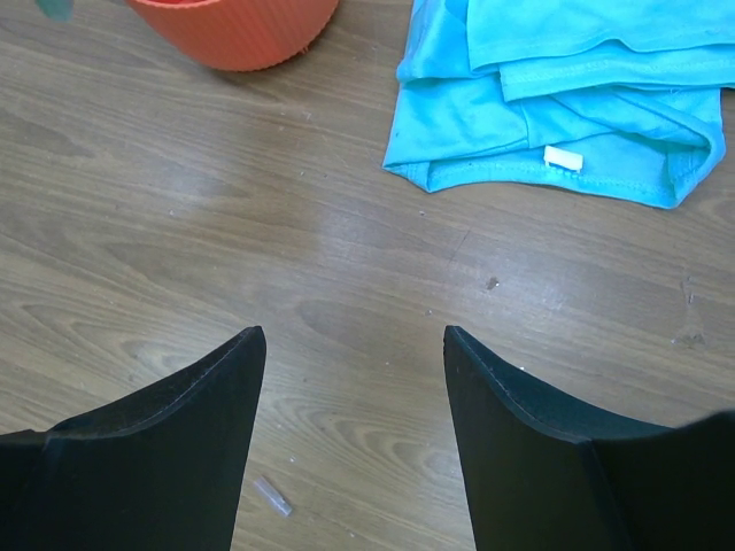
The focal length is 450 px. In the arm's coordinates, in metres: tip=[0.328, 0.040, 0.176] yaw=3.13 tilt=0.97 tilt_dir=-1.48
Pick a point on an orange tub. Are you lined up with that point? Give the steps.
Orange tub: at (231, 35)
Spot straight below the gripper: (395, 327)
Gap right in the image ≈ -0.089 m
Gap up in the image ≈ 0.175 m
Image right, in the arm's axes = (cos(yaw), sin(yaw)) = (cos(3.13), sin(3.13)) = (-1.000, 0.012)
Image up, in the arm's axes = (-sin(yaw), cos(yaw)) = (-0.012, -1.000)
Move = gap right × image right + gap up × image up = -0.089 × (-1.000, 0.012) + 0.175 × (-0.012, -1.000) = (0.087, -0.176) m
Goal = tip + move = (0.328, 0.040) + (0.087, -0.176) = (0.415, -0.136) m
Length of the move = √(0.087² + (-0.176)²) = 0.196 m
Lined up (within 0.02 m)? 0.196 ≥ 0.02, so no
